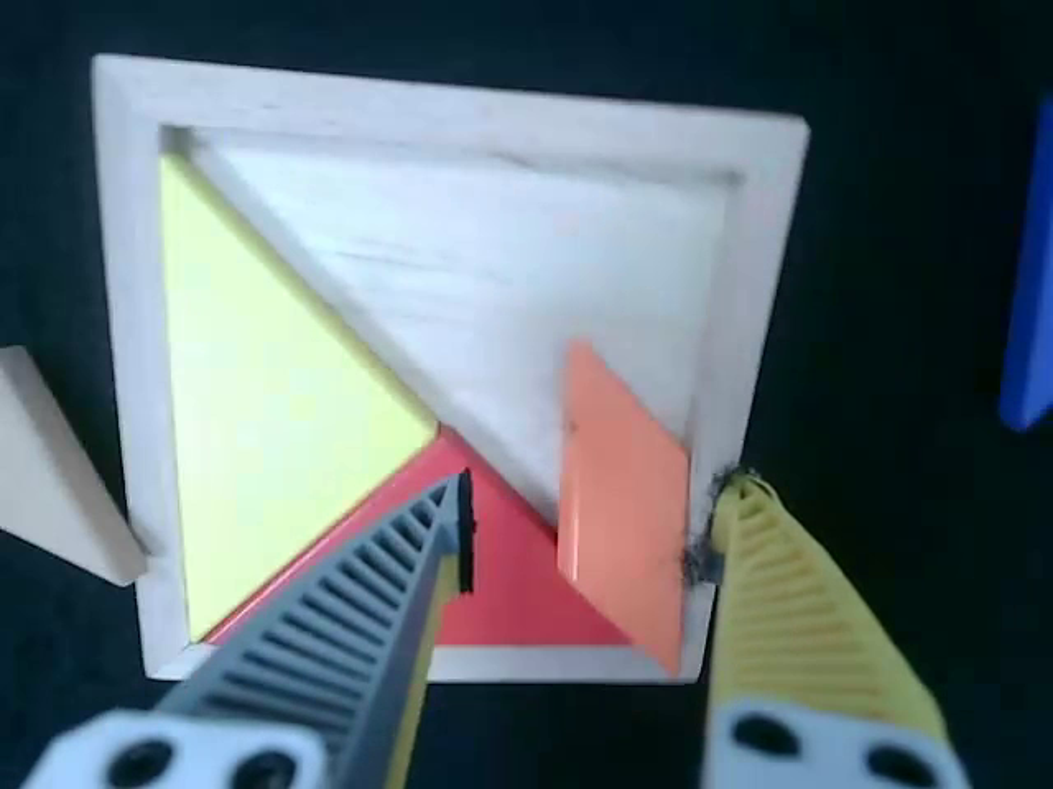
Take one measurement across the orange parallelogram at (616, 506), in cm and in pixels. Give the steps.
Actual size ≈ 2.6 cm
Endpoints: (560, 504), (688, 510)
Apparent size = √((688 − 560)² + (510 − 504)²) = 128 px
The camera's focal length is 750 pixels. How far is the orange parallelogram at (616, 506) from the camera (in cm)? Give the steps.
Depth = focal length × actual size ÷ apparent size = 750 × 2.6 ÷ 128 = 15.2 cm
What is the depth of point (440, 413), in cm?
14.4
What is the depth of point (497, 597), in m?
0.154
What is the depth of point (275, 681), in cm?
8.4
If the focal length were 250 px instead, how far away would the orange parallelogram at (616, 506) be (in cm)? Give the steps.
Depth = focal length × actual size ÷ apparent size = 250 × 2.6 ÷ 128 = 5.1 cm
